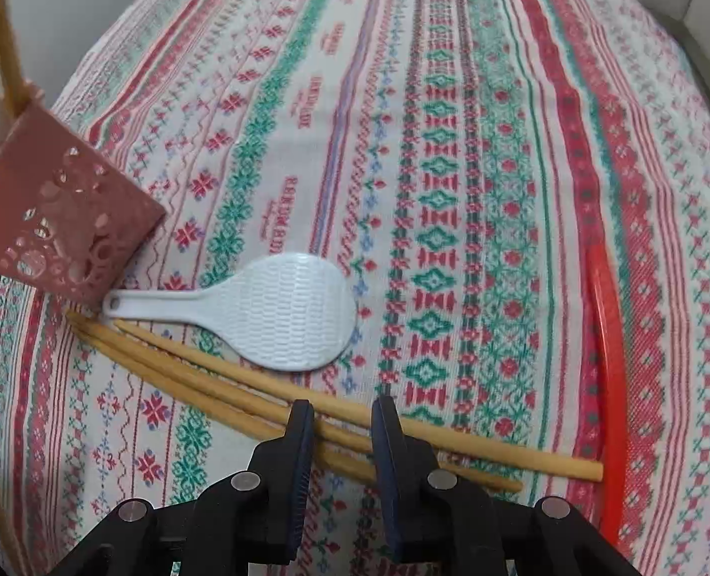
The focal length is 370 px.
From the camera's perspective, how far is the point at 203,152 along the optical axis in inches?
7.30

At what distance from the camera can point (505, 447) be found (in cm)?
11.9

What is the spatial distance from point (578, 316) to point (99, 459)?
0.763 ft

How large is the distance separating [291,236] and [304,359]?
5.4 cm

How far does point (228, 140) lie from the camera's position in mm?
185

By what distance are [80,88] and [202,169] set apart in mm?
265

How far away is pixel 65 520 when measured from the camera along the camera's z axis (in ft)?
0.436

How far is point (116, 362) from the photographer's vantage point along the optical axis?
0.513 ft

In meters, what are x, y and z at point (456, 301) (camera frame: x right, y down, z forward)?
(0.039, 0.005, 0.139)

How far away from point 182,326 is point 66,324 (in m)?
0.091

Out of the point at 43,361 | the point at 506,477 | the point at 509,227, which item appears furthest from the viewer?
the point at 43,361

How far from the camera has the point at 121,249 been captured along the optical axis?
16.4 centimetres

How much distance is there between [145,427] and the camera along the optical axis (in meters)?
0.145

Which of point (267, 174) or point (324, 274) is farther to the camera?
point (267, 174)

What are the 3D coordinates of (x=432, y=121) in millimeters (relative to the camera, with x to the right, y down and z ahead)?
(38, -81, 166)

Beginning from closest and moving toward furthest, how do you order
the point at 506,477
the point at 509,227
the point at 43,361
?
the point at 506,477 → the point at 509,227 → the point at 43,361

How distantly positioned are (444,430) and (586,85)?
200mm

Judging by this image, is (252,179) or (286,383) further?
(252,179)

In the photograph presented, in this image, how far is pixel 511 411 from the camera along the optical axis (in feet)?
0.407

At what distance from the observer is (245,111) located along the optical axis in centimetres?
19.0

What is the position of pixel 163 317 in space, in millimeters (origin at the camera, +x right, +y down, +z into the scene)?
(-89, 13, 158)

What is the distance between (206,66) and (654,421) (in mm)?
331

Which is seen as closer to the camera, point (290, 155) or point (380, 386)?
point (380, 386)
